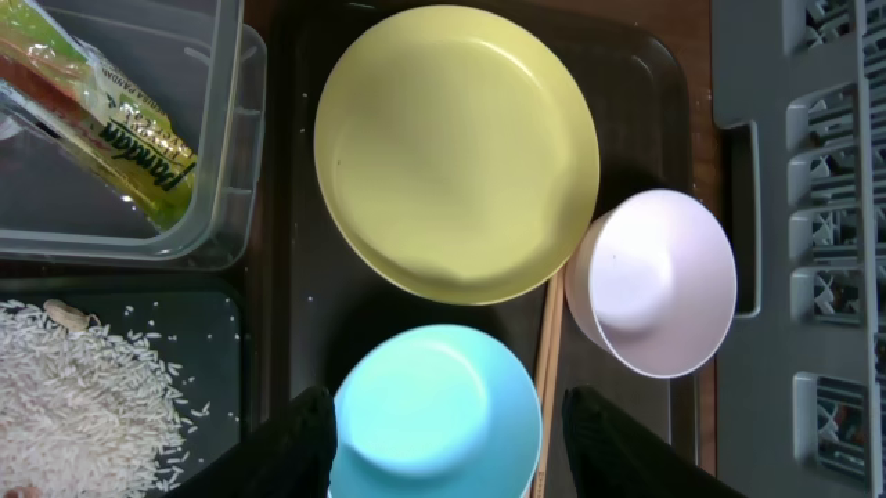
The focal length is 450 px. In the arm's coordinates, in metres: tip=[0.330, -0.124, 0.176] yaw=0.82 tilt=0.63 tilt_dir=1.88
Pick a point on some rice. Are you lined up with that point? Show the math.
Rice: pixel (90, 421)
Where the gripper would land if lowered vertically: (341, 329)
Error right in the image ≈ -0.120 m
Error up in the image ≈ -0.041 m
Image right, in the arm's axes = (cos(yaw), sin(yaw)) = (cos(0.82), sin(0.82)) = (0.682, 0.731)
Image up, in the arm's axes = (-sin(yaw), cos(yaw)) = (-0.731, 0.682)
Move = error right · image right + error up · image up = -0.120 · (0.682, 0.731) + (-0.041) · (-0.731, 0.682) = (-0.052, -0.116) m
New position = tip + move = (0.330, -0.124) + (-0.052, -0.116) = (0.278, -0.240) m
Length of the move = √((-0.052)² + (-0.116)²) = 0.127 m
Lined up (within 0.02 m)? 0.127 ≥ 0.02, so no
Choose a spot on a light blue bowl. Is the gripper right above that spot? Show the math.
Light blue bowl: pixel (438, 414)
Where the gripper would land if lowered vertically: (341, 329)
Error right in the image ≈ 0.060 m
Error up in the image ≈ -0.054 m
Image right, in the arm's axes = (cos(yaw), sin(yaw)) = (cos(0.82), sin(0.82)) = (0.682, 0.731)
Image up, in the arm's axes = (-sin(yaw), cos(yaw)) = (-0.731, 0.682)
Move = error right · image right + error up · image up = 0.060 · (0.682, 0.731) + (-0.054) · (-0.731, 0.682) = (0.080, 0.007) m
New position = tip + move = (0.330, -0.124) + (0.080, 0.007) = (0.410, -0.117) m
Length of the move = √(0.080² + 0.007²) = 0.080 m
Lined up (within 0.02 m)? 0.080 ≥ 0.02, so no
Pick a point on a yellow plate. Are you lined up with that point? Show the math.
Yellow plate: pixel (457, 152)
Where the gripper would land if lowered vertically: (341, 329)
Error right in the image ≈ 0.070 m
Error up in the image ≈ 0.112 m
Image right, in the arm's axes = (cos(yaw), sin(yaw)) = (cos(0.82), sin(0.82)) = (0.682, 0.731)
Image up, in the arm's axes = (-sin(yaw), cos(yaw)) = (-0.731, 0.682)
Move = error right · image right + error up · image up = 0.070 · (0.682, 0.731) + 0.112 · (-0.731, 0.682) = (-0.034, 0.128) m
New position = tip + move = (0.330, -0.124) + (-0.034, 0.128) = (0.296, 0.004) m
Length of the move = √((-0.034)² + 0.128²) = 0.132 m
Lined up (within 0.02 m)? 0.132 ≥ 0.02, so no
